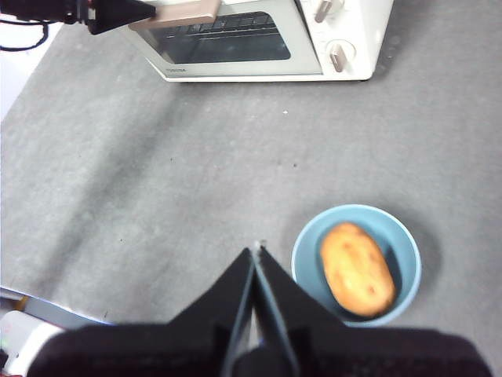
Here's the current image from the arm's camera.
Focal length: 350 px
The width of the potato is 6.1 centimeters.
The maximum extent of the potato is roughly 9.3 centimeters.
The direct distance between the potato at (357, 269) and the blue bowl at (310, 271) works out to 5.8 centimeters.
